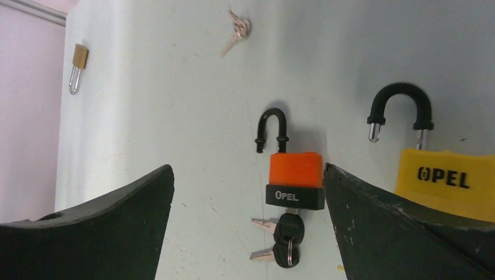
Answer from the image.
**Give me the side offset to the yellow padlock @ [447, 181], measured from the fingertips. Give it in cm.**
right 10.2cm

